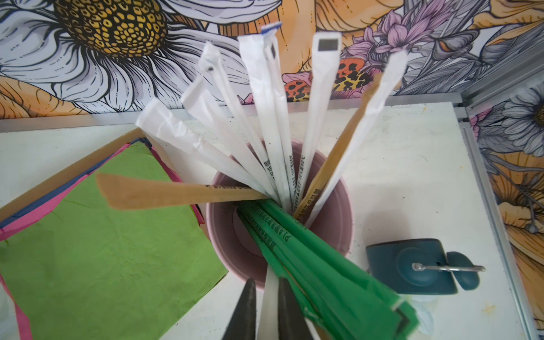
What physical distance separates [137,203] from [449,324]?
0.414m

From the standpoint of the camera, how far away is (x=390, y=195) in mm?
304

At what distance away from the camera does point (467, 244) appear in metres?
0.296

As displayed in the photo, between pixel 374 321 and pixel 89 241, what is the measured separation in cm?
29.6

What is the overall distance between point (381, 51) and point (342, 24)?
8.3cm

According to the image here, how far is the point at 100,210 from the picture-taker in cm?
23.1

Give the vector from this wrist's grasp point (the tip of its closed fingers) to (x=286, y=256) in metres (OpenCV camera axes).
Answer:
(0.013, -0.008, 0.019)

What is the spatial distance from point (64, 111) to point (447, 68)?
0.628 metres

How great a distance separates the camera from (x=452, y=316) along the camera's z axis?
0.274 meters

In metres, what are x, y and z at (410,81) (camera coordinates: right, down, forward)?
(0.252, -0.161, 0.333)

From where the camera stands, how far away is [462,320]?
27.4 centimetres

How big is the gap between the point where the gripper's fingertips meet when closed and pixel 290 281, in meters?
0.016

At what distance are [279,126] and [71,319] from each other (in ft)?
0.949

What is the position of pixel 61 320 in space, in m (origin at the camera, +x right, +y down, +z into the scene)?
(-0.222, 0.140, 0.204)

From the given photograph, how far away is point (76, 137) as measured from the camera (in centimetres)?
29.6

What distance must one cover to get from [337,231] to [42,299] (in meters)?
0.320

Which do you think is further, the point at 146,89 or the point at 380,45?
the point at 146,89

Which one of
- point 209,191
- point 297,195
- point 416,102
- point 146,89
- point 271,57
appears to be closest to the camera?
point 271,57

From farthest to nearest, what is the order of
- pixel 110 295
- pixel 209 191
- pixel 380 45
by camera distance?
pixel 380 45 > pixel 110 295 > pixel 209 191

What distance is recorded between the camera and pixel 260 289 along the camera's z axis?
0.123 m

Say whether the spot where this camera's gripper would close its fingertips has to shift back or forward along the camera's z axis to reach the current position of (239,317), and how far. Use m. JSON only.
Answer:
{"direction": "back", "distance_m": 0.026}

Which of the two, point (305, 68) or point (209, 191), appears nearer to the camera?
point (209, 191)

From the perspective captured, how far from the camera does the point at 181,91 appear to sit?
0.966ft

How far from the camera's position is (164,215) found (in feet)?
0.764

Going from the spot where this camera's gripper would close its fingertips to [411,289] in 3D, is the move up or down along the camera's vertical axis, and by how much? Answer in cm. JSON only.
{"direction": "down", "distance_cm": 6.1}

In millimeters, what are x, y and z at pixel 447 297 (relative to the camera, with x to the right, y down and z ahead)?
(266, 160, 279)
